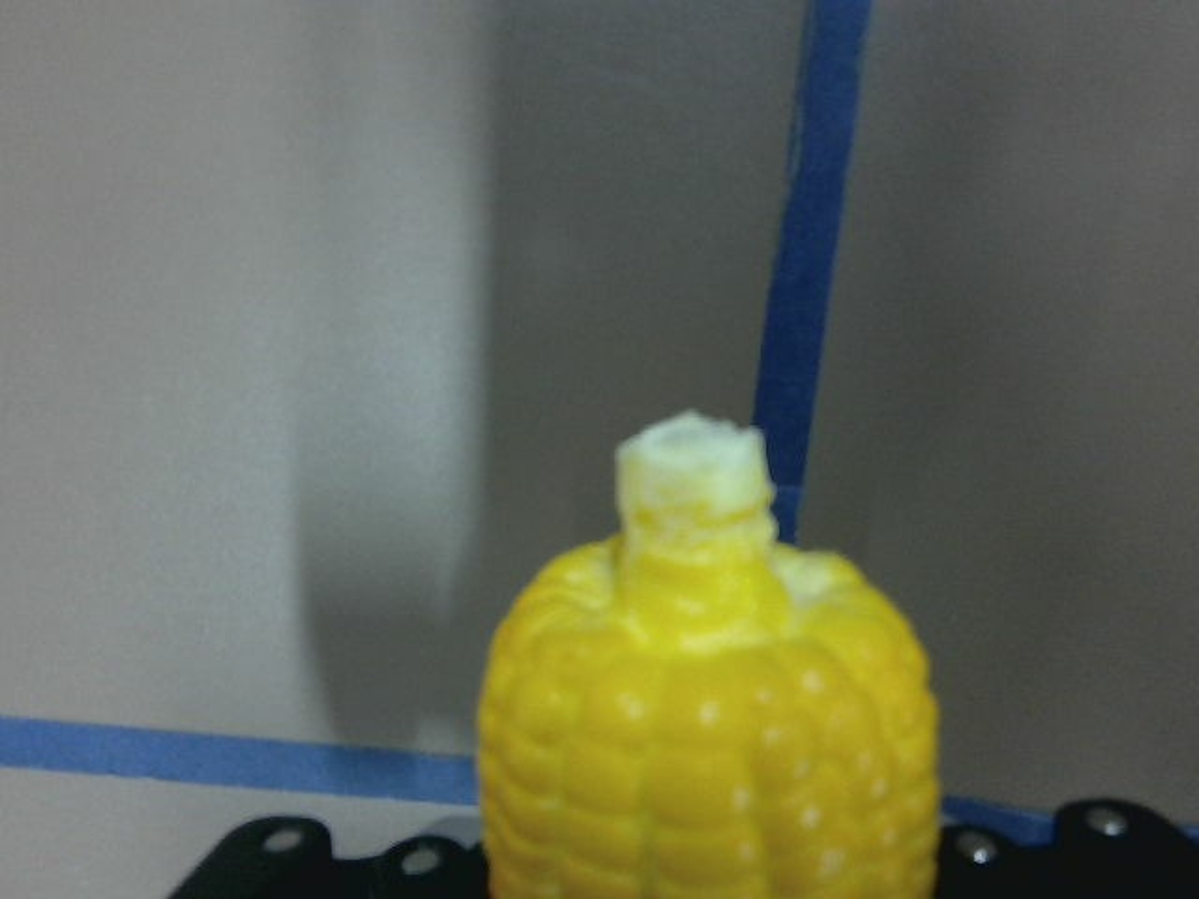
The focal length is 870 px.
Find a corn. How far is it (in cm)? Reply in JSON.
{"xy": [709, 710], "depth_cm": 9.8}
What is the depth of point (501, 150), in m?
0.141
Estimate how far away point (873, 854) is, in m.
0.098
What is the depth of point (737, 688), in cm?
9.9
